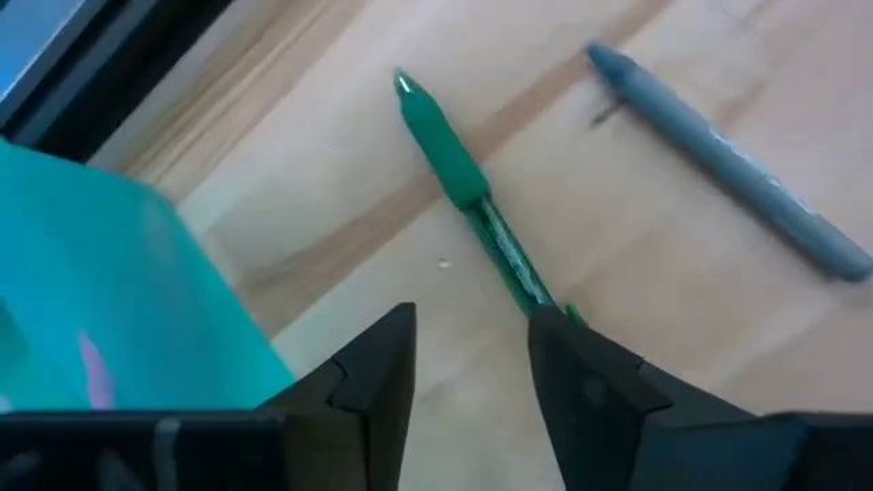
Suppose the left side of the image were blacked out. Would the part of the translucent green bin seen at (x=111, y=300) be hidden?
Yes.
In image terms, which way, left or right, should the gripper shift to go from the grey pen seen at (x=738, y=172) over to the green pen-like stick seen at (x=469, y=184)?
Left.
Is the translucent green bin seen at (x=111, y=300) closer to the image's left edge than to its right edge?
Yes.
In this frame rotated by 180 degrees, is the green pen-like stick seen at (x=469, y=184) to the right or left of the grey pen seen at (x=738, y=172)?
Right.
